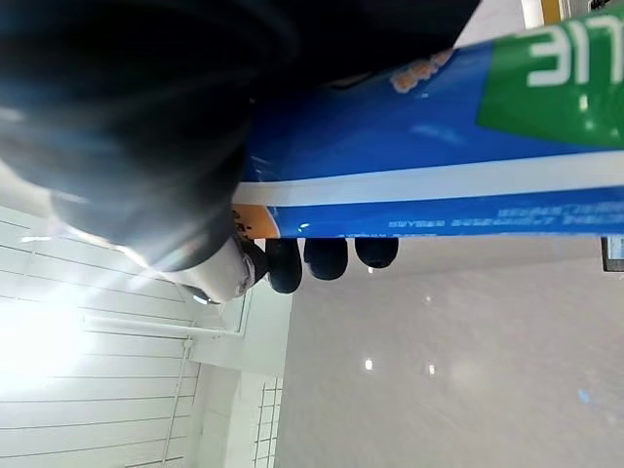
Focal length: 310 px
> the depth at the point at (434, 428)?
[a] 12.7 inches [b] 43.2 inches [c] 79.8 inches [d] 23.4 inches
b
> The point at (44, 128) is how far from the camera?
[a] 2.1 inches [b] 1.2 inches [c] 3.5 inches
a
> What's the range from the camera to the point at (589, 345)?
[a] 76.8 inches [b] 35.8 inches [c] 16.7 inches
b
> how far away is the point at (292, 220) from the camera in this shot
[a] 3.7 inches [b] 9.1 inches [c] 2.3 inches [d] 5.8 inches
a
